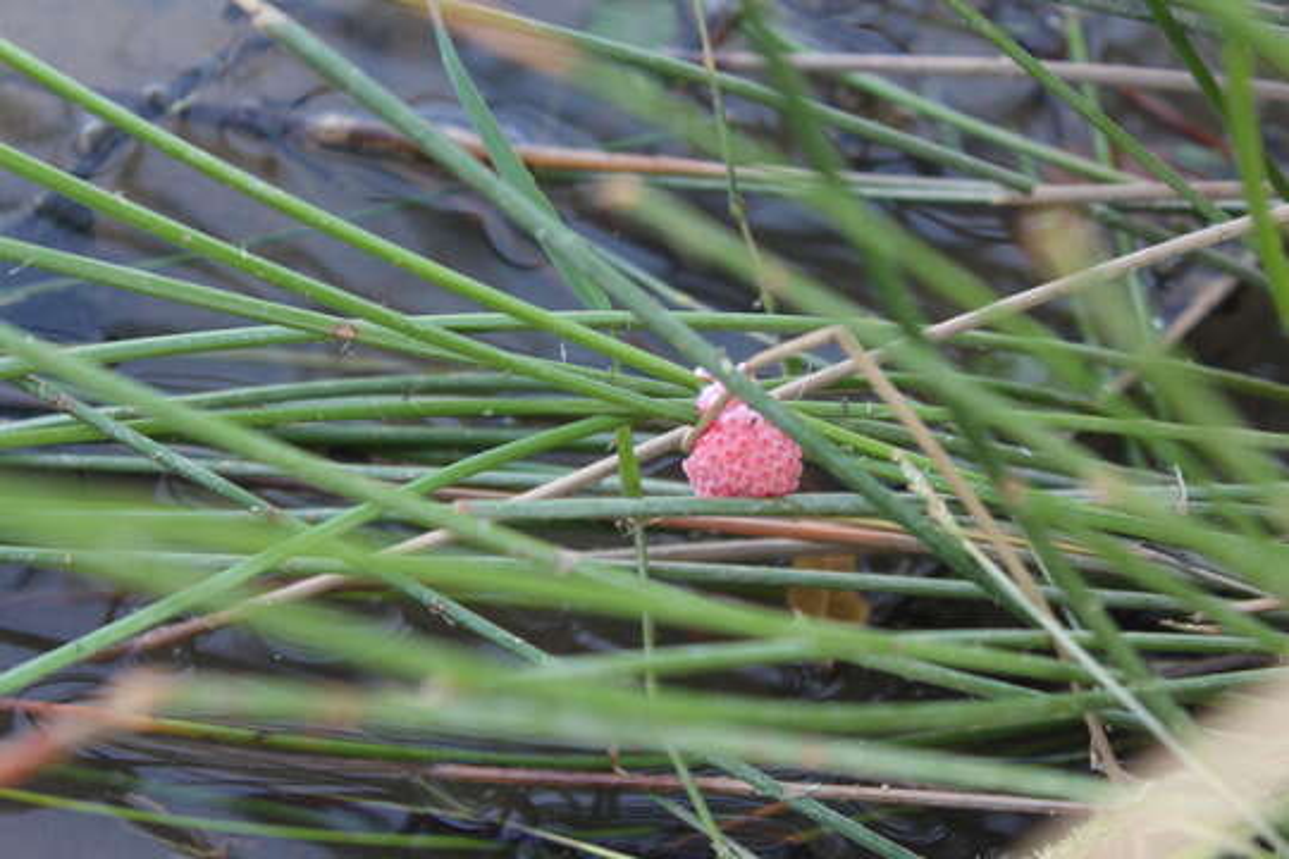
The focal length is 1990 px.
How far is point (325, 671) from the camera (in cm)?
49.2
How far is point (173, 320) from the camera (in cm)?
54.3
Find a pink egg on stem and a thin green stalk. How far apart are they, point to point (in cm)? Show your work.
Pink egg on stem: at (741, 454), depth ≈ 40.6 cm
Thin green stalk: at (149, 447), depth ≈ 42.3 cm
Offset in the image plane ≈ 12.5 cm
Depth offset = 42.3 − 40.6 = 1.7 cm
Distance = √(offset in the image plane² + depth offset²) = √(12.5² + 1.7²) = 12.6 cm
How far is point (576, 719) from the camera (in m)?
0.28
